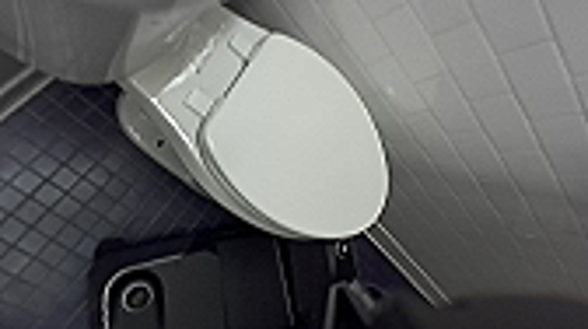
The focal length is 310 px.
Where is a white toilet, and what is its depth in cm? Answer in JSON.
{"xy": [243, 113], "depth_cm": 56.2}
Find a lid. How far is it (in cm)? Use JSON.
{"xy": [292, 141], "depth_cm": 61.5}
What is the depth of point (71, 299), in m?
0.771
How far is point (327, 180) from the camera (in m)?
0.657
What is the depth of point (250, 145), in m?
0.563
